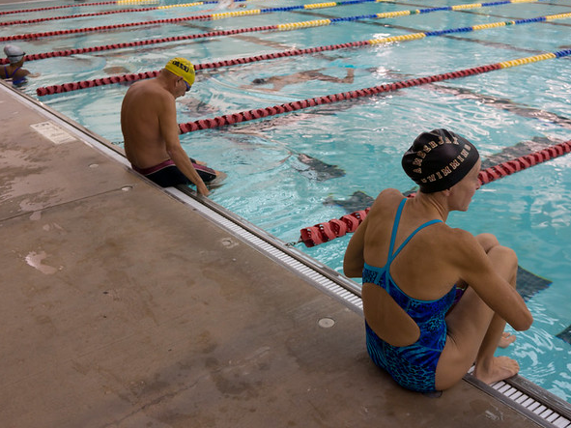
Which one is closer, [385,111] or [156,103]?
[156,103]

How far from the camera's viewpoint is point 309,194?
4193mm

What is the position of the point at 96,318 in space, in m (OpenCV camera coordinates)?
(-0.74, 0.41, 2.27)

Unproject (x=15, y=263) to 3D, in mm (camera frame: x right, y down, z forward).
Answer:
(-1246, 227, 2654)

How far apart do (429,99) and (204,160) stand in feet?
9.50

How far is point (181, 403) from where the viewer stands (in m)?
1.85

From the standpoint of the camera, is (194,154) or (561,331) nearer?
(561,331)

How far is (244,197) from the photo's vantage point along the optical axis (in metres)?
4.15

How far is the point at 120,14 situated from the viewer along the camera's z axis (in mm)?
12476

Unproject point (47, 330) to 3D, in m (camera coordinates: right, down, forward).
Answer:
(-0.91, 0.44, 2.20)

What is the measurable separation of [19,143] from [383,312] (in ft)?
11.2

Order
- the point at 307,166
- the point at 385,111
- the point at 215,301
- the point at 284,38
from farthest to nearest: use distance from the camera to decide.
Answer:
the point at 284,38 > the point at 385,111 > the point at 307,166 > the point at 215,301

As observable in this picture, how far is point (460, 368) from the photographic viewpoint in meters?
1.88

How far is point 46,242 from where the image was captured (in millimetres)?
2843

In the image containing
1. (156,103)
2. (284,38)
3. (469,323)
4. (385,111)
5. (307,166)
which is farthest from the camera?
(284,38)

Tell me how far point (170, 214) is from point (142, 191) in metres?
0.41

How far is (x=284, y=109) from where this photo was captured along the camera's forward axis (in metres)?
5.94

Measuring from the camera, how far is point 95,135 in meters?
4.59

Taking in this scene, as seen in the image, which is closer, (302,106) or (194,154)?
(194,154)

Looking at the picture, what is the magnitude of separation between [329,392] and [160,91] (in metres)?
2.25

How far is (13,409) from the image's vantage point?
71.9 inches

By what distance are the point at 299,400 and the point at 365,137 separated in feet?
12.2

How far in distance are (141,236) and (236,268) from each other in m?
0.59
